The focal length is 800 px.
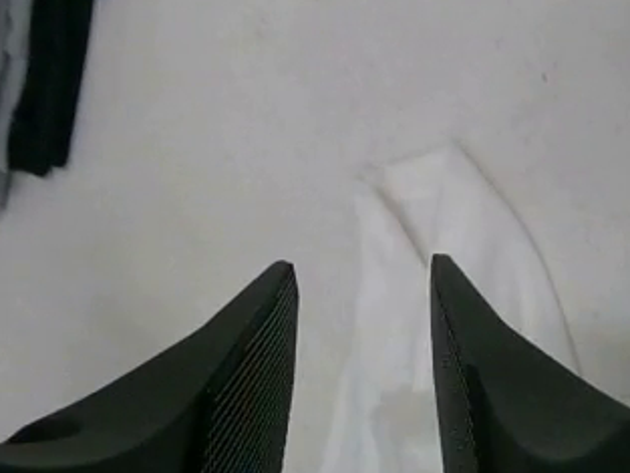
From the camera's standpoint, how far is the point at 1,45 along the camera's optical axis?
53.3 centimetres

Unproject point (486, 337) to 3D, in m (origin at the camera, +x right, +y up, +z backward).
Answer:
(0.022, -0.013, -0.103)

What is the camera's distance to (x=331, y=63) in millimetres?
353

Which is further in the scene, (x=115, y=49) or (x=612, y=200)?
(x=115, y=49)

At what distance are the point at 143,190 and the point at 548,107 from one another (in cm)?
27.2

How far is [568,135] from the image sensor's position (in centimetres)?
26.2

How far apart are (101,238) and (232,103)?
0.149 metres

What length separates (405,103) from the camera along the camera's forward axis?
0.319 m

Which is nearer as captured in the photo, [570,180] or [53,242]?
[570,180]

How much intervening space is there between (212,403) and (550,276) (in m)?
0.197

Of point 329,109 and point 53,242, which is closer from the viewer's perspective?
point 329,109

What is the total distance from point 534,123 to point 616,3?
4.9 cm

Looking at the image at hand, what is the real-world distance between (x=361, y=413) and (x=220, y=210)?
0.445 feet

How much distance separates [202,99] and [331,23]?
0.104 m

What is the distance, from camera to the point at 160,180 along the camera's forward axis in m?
0.458

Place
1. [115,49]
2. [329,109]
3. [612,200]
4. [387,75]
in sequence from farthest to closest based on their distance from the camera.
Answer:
[115,49]
[329,109]
[387,75]
[612,200]

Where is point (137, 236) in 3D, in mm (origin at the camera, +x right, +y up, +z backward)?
(-103, 1, -475)

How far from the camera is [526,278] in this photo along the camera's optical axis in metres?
0.274

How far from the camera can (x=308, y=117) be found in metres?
0.363

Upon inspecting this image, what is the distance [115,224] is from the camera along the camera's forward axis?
494 mm

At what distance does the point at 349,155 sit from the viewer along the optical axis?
1.125 feet

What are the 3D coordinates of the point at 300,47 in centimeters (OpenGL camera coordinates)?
(-0.6, 8.9, -37.0)

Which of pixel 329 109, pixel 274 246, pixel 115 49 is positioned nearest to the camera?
pixel 329 109
